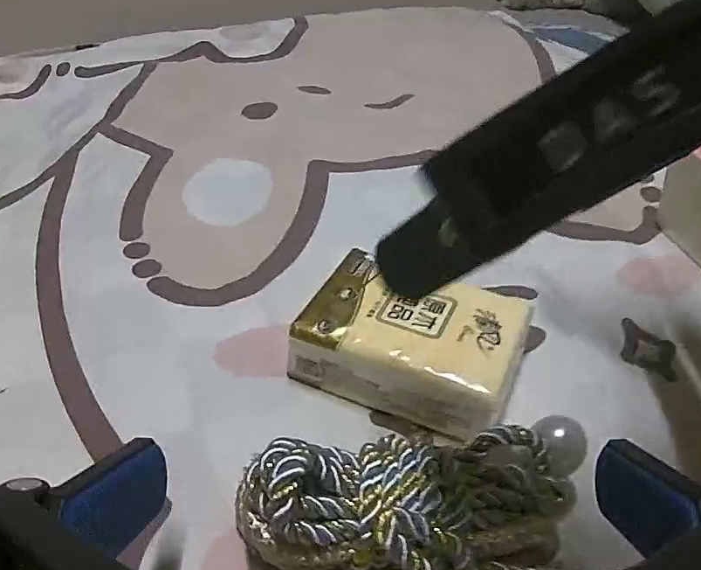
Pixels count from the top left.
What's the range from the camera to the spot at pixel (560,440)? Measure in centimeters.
Around 17.7cm.

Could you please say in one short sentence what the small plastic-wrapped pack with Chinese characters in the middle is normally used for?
It holds paper tissues used for wiping the face, hands or nose.

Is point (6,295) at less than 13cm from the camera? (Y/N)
N.

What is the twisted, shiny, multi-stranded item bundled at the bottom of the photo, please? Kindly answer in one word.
Rope

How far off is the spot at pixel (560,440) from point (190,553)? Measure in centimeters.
Around 11.0cm.

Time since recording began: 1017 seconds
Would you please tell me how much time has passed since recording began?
1017 seconds

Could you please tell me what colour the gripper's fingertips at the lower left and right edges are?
Dark blue

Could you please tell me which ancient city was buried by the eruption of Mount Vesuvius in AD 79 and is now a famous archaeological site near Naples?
The city was Pompeii, although nearby Herculaneum was buried too.

